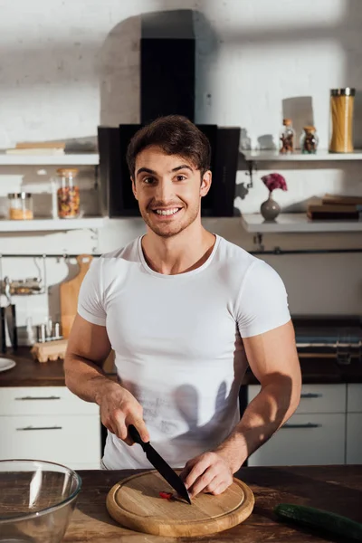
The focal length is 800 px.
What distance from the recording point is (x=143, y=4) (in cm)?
397

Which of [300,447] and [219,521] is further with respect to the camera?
[300,447]

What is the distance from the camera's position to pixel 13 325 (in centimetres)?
409

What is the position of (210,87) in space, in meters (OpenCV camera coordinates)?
(0.15, -0.93, 4.07)

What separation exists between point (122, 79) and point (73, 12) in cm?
40

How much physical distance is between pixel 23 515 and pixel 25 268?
2832mm

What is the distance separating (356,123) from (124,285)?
7.53ft

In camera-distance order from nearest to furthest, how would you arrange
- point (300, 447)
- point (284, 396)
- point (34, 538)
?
point (34, 538) → point (284, 396) → point (300, 447)

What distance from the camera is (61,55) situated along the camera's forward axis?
4.02 meters

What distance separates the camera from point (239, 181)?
4.15 metres

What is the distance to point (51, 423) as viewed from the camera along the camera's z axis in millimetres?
3627

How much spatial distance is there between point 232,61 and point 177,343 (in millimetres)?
2267

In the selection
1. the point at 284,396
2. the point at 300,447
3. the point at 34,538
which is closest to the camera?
the point at 34,538

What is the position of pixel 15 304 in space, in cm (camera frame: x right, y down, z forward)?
(-87, 17, 422)

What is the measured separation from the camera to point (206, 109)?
4.07 m

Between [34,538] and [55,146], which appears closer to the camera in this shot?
[34,538]

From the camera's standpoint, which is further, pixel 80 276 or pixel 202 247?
pixel 80 276

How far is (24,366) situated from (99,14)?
1.76 metres

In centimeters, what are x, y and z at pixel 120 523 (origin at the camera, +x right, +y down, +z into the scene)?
(-13, 55, 176)

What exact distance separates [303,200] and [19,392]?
174 centimetres

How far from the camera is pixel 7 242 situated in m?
4.20

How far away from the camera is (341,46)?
4070mm

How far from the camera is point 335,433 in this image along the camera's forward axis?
365cm
